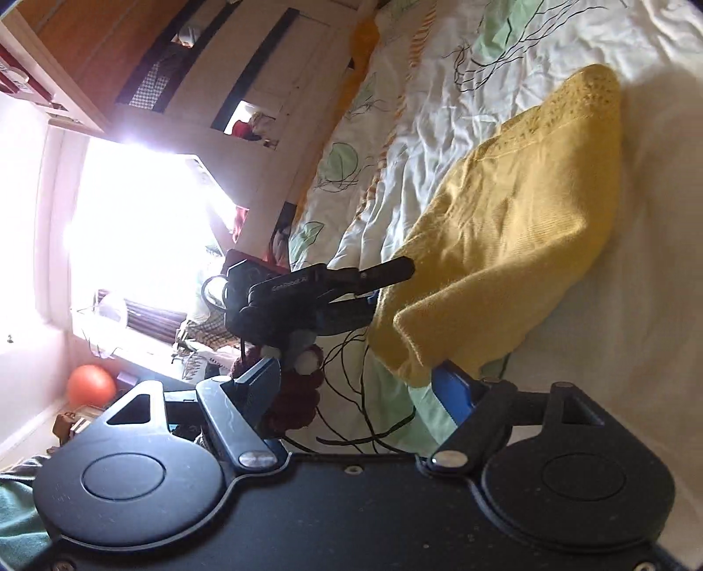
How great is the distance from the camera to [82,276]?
6.564 feet

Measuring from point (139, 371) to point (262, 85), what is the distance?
2.494 meters

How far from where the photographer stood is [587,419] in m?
0.066

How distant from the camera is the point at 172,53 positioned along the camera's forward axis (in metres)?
0.968

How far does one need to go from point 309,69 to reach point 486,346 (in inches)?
53.14

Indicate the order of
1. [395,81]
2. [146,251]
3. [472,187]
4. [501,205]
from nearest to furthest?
[501,205]
[472,187]
[395,81]
[146,251]

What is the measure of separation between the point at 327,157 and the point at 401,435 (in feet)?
2.693

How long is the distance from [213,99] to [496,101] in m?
1.116

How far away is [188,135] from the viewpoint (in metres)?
1.007

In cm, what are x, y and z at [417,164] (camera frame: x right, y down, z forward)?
(9.8, -19.7, 48.6)

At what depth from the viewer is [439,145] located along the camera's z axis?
17.12 inches

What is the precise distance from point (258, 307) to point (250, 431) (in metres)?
0.191

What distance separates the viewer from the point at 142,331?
2.728 meters

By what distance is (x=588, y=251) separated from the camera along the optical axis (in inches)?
5.07

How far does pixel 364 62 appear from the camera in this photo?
1.078 meters

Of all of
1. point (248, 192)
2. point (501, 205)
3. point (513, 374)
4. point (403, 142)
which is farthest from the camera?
point (248, 192)

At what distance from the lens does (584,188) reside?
13.0 centimetres

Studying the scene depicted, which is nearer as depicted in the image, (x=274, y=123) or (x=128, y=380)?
(x=274, y=123)

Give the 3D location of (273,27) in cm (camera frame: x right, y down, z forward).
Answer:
(-35.7, -112.6, 105.0)

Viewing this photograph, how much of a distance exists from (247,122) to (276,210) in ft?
1.445

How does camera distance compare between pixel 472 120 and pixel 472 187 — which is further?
pixel 472 120

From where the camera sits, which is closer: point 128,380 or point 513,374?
point 513,374

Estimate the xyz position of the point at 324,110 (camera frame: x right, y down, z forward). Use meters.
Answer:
(-0.119, -0.685, 1.125)
